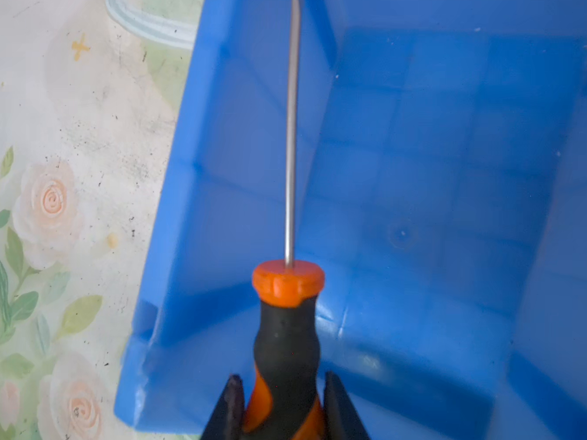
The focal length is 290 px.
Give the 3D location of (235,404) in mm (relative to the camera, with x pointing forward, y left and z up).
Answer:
(74, 15, -44)

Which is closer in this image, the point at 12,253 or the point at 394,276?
the point at 394,276

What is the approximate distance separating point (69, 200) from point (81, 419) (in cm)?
17.9

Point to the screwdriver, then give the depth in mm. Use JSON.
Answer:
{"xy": [286, 322], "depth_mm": 78}

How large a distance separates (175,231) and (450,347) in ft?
0.510

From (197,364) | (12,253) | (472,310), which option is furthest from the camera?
(12,253)

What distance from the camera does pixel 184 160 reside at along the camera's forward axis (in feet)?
0.301

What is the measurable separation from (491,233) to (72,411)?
1.130 feet

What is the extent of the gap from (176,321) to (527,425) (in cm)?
14.6

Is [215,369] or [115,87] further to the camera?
[115,87]

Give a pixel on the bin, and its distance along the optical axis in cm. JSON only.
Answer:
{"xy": [440, 163], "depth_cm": 16.9}

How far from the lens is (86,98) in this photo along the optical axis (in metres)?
0.262

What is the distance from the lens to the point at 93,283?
249 millimetres

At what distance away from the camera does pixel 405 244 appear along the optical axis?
173 mm

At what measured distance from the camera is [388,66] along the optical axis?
179 mm

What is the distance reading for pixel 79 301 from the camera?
0.829 ft

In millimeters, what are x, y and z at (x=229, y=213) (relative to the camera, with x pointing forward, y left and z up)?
(115, 25, 2)

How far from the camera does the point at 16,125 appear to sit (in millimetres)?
291

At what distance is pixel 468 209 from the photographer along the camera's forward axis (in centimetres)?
16.4
